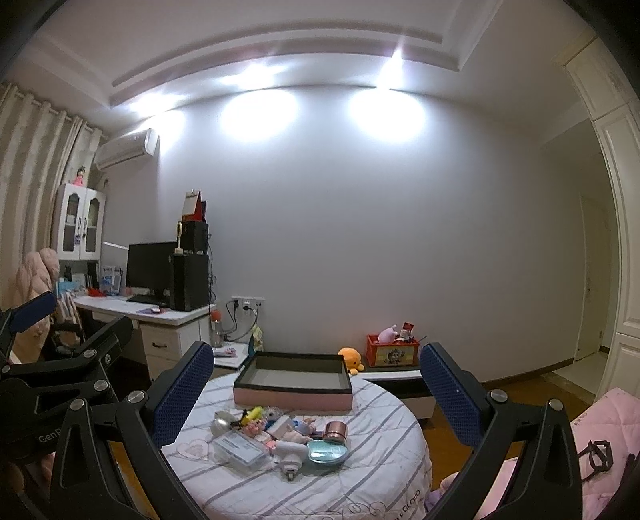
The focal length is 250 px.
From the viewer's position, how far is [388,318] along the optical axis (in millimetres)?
1660

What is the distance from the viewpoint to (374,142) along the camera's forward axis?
1.632 meters

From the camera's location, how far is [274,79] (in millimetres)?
1553

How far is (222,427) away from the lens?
0.370 meters

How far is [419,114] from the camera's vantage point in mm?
1604

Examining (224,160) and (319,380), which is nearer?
(319,380)

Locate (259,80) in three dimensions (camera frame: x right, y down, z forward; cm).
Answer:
(-45.9, -161.5, 154.8)

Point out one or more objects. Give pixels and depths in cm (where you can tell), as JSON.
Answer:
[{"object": "pale teal compact", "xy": [327, 451], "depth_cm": 33.3}, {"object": "rose-gold jar", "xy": [335, 431], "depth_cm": 37.8}, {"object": "open pink tray", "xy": [294, 400], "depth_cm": 51.0}, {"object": "clear flat case", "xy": [239, 445]}, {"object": "white gadget", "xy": [290, 456], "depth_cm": 31.1}]

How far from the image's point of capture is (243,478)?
27.3 cm

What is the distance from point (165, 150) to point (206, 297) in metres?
1.428

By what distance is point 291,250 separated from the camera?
1679 mm

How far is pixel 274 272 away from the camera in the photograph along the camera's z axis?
168.9 centimetres

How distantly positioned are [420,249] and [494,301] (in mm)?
810

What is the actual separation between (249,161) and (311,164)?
0.474 meters

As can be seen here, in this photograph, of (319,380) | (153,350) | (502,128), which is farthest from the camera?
(502,128)

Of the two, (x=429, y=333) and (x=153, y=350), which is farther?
(x=429, y=333)

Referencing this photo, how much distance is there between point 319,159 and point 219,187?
0.779m

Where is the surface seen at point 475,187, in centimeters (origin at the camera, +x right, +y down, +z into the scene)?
(129.7, -70.6, 160.1)
